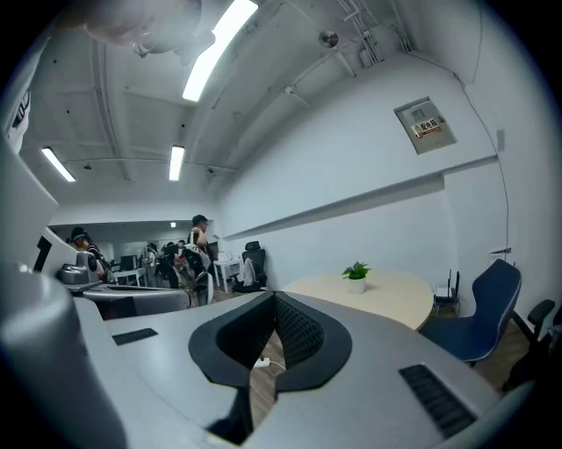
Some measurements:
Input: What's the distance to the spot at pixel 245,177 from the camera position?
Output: 2.80 m
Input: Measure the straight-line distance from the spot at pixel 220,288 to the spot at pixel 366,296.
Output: 3.56 m
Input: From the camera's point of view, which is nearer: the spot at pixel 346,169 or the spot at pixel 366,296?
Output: the spot at pixel 366,296
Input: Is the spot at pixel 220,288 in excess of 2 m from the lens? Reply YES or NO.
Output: YES
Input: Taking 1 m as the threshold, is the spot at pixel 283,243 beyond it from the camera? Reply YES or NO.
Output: YES
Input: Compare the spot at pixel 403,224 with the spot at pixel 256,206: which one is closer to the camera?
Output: the spot at pixel 403,224
